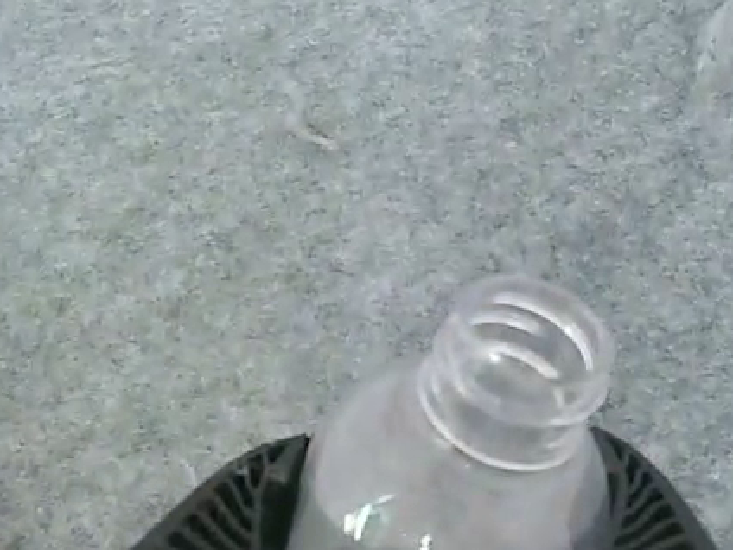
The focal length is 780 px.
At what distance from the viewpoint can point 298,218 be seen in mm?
306

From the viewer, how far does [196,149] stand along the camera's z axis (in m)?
0.333

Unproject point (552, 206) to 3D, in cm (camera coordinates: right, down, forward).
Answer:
(6.9, -2.6, 28.9)

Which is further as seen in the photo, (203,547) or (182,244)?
(182,244)

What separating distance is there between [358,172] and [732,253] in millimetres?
143

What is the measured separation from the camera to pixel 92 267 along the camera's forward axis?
31.2 centimetres

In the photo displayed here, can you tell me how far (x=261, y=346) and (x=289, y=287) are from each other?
25mm

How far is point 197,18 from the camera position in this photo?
37.3 cm

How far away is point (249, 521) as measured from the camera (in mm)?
110

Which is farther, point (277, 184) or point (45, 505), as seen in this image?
point (277, 184)

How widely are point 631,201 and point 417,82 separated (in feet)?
0.341

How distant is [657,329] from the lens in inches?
10.12

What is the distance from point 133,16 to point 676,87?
245 mm

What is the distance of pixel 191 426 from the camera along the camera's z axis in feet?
0.885

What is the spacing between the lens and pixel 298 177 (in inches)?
12.47

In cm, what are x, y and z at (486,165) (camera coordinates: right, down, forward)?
(4.7, -4.3, 30.4)

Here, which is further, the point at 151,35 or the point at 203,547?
the point at 151,35
